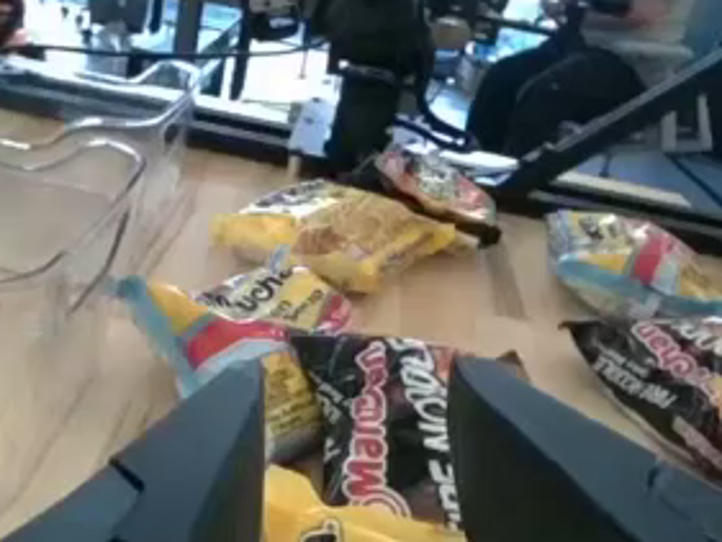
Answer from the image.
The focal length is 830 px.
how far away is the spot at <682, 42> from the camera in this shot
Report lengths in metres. 2.644 metres
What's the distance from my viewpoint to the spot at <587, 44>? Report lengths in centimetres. 255.3 centimetres
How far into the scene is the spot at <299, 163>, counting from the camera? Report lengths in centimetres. 73.9 centimetres
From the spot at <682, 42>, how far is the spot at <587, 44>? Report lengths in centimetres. 32.3 centimetres
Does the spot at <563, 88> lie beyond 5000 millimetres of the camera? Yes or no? No
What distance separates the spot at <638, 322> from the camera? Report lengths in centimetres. 48.7 centimetres
